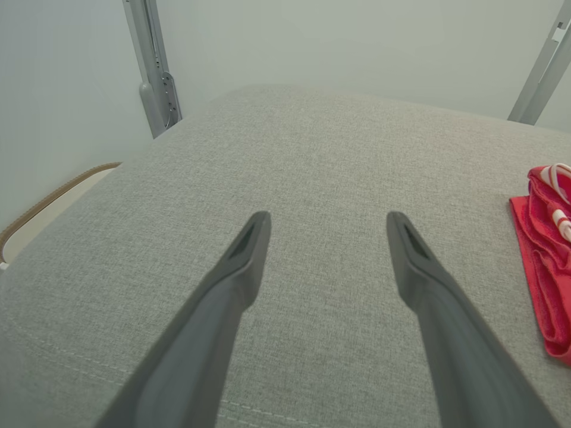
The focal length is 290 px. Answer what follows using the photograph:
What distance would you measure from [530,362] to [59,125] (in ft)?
2.44

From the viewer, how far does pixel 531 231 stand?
21.1cm

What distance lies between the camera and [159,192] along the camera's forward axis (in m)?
0.27

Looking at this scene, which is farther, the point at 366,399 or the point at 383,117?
the point at 383,117

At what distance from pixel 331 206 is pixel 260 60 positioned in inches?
26.63

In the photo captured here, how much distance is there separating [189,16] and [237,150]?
66.0 cm

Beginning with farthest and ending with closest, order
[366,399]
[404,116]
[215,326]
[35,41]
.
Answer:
[35,41] → [404,116] → [366,399] → [215,326]

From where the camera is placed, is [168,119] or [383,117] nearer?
[383,117]

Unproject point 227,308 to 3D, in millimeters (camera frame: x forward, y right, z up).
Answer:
(75, -14, -24)

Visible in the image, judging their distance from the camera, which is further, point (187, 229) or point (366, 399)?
point (187, 229)

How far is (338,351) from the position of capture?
17.9 centimetres

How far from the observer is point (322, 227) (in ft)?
0.77

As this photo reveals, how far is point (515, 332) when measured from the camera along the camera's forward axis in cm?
17.4

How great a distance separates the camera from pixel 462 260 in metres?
0.21

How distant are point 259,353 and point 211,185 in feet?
0.51

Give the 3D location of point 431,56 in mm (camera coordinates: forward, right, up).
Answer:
(644, 348, 379)

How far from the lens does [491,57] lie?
0.60 metres

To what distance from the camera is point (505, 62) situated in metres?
0.60

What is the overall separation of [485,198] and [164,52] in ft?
3.00

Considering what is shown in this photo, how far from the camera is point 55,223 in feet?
0.88

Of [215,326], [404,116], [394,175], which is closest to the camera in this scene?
[215,326]

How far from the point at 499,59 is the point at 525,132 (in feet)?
1.21

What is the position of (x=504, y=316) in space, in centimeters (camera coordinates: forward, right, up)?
(18.0, 14.8, -7.0)
